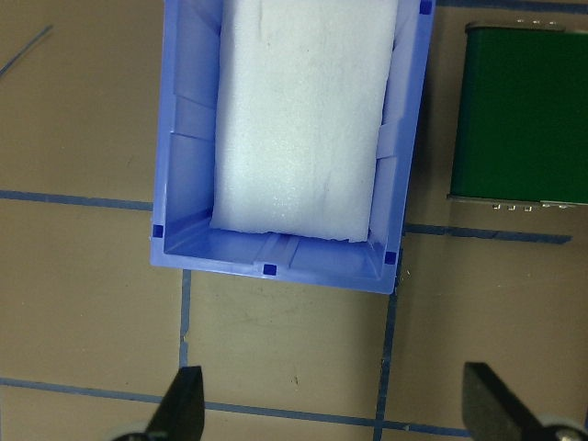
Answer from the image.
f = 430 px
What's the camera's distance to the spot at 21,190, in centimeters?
approx. 49.7 cm
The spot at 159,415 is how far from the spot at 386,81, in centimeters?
approx. 38.4 cm
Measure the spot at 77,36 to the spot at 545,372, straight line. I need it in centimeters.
approx. 64.8 cm
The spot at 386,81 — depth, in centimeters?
approx. 42.2 cm
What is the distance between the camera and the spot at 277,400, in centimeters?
approx. 51.2 cm
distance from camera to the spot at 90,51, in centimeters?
approx. 46.8 cm
